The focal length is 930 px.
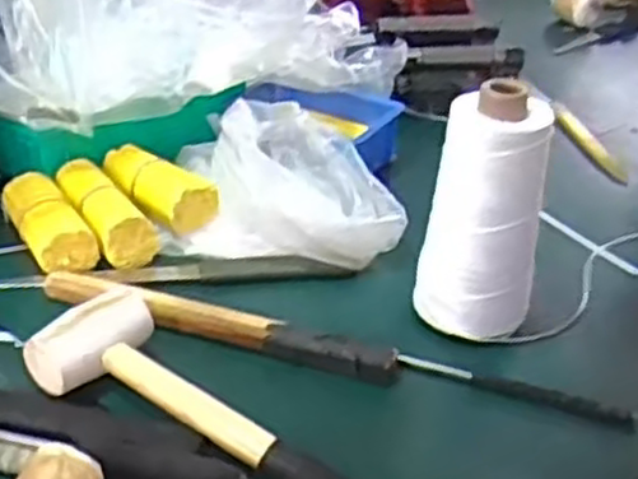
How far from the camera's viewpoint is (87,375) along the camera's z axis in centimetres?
57.9

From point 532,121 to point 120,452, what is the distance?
0.325 meters

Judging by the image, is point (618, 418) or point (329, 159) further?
point (329, 159)

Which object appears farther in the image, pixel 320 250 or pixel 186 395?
pixel 320 250

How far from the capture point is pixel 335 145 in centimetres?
80.1

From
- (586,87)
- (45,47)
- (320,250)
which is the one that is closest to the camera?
(320,250)

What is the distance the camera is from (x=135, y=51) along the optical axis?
83.6 centimetres

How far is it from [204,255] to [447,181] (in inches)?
8.33

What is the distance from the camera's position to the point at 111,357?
0.585 meters

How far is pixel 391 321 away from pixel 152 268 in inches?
7.62

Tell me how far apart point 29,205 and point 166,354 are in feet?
0.639

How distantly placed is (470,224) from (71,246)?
29.5cm

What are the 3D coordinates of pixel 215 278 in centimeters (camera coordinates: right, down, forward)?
(-8.2, 3.1, 72.8)

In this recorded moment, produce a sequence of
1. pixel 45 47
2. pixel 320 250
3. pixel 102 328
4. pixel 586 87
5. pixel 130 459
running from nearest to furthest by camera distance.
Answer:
1. pixel 130 459
2. pixel 102 328
3. pixel 320 250
4. pixel 45 47
5. pixel 586 87

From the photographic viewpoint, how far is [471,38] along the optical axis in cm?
111.5

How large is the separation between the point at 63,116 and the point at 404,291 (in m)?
0.305

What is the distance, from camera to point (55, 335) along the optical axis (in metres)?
0.577

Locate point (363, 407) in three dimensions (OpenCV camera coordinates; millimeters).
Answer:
(29, 112, 621)

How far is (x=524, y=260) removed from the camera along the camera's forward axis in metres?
0.652

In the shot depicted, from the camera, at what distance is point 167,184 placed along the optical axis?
0.765 m

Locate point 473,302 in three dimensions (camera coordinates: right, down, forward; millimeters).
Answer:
(106, 44, 655)

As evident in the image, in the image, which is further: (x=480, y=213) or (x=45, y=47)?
(x=45, y=47)

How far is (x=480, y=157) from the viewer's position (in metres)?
0.614
